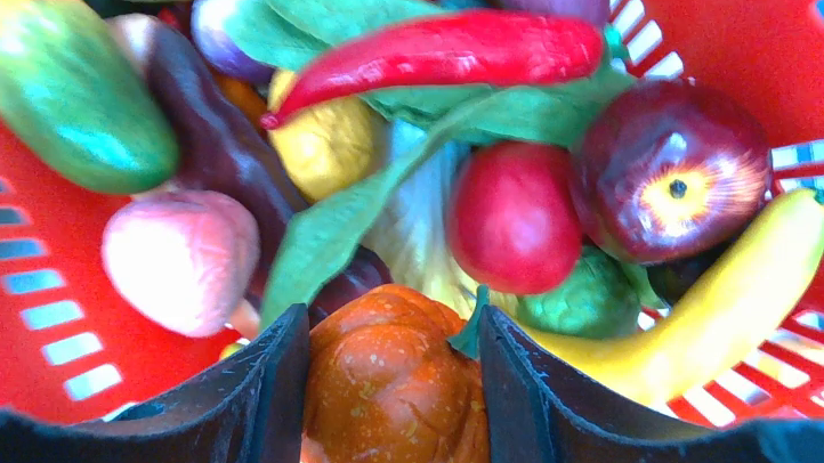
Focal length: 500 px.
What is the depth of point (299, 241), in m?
0.229
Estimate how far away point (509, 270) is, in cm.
23.8
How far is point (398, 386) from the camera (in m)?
0.118
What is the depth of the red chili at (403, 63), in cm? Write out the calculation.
Actual span ≈ 13.5 cm
Endpoints: (295, 81), (600, 32)
Apparent span = sqrt((600 - 295)^2 + (81 - 32)^2) = 309 px
Distance from the camera = focal length * actual span / apparent span = 500 * 13.5 / 309 = 21.8 cm
